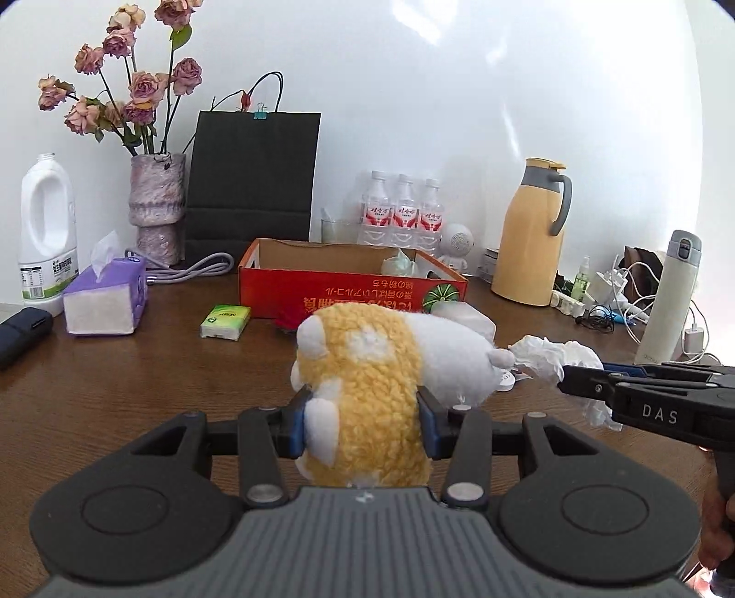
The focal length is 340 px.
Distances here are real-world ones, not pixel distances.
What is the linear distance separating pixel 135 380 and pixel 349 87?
0.701m

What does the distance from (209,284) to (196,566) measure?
58.1 centimetres

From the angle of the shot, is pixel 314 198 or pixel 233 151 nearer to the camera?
pixel 233 151

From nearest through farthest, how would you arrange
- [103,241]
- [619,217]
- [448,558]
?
1. [448,558]
2. [103,241]
3. [619,217]

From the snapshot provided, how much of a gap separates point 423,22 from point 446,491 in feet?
3.016

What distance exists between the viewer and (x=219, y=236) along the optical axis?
61.7cm

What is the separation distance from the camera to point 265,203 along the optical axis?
24.16 inches

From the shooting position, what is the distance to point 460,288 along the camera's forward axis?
49.4cm

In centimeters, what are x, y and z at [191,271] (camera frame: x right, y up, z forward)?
(-32.1, 6.9, 57.4)

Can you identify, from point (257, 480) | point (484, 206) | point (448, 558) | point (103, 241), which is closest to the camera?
point (448, 558)

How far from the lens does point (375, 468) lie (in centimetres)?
11.4

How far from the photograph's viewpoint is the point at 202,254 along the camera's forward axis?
618 mm

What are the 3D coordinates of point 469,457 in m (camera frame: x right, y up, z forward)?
(0.024, -0.035, 0.073)

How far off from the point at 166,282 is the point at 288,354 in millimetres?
328

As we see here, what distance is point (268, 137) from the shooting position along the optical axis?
22.65 inches

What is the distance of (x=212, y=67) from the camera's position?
572 millimetres

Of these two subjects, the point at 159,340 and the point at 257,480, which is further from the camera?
the point at 159,340

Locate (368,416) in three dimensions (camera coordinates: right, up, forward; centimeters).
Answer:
(0.1, -3.8, 11.8)

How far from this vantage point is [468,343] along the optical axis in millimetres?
167

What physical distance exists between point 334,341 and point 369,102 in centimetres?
71.3

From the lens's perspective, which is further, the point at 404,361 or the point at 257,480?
the point at 404,361

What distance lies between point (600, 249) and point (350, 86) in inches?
35.26

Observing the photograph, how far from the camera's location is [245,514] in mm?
51
